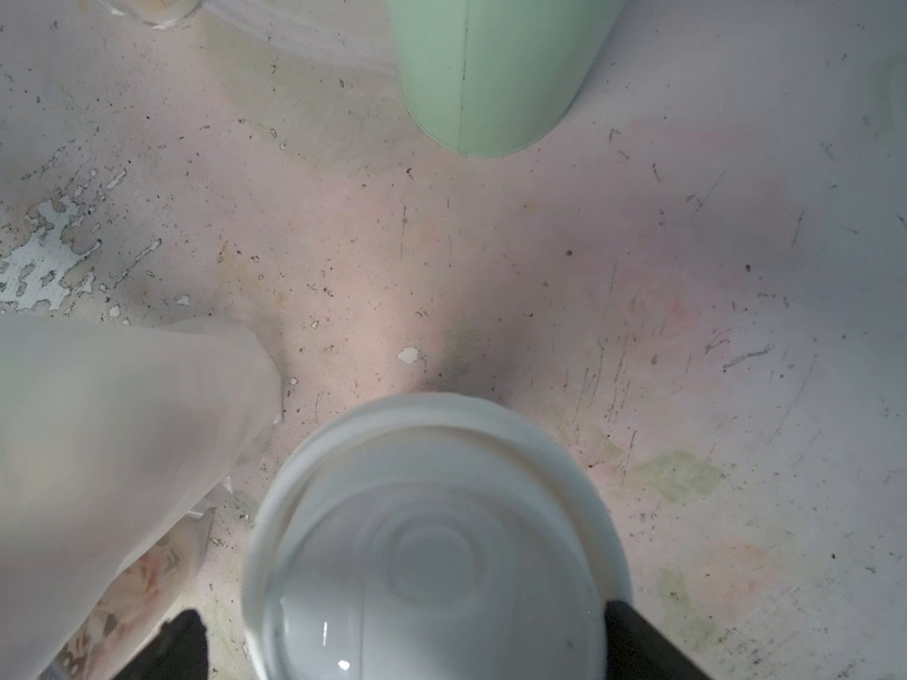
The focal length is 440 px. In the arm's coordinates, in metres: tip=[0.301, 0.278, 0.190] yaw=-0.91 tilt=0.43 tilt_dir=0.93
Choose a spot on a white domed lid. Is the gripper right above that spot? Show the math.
White domed lid: at (431, 577)
Spot straight below the gripper: (394, 625)
Error right in the image ~ 0.007 m
Error up in the image ~ 0.014 m
Image right, in the arm's axes = (cos(yaw), sin(yaw)) = (cos(-0.91), sin(-0.91)) = (0.614, -0.790)
Image up, in the arm's axes = (-sin(yaw), cos(yaw)) = (0.790, 0.614)
Move = error right * image right + error up * image up = 0.007 * (0.614, -0.790) + 0.014 * (0.790, 0.614) = (0.015, 0.003) m
Target = tip + move = (0.301, 0.278) + (0.015, 0.003) = (0.316, 0.281) m
Length of the move = sqrt(0.015**2 + 0.003**2) = 0.015 m
Lined up (within 0.02 m)? 0.015 < 0.02, so yes
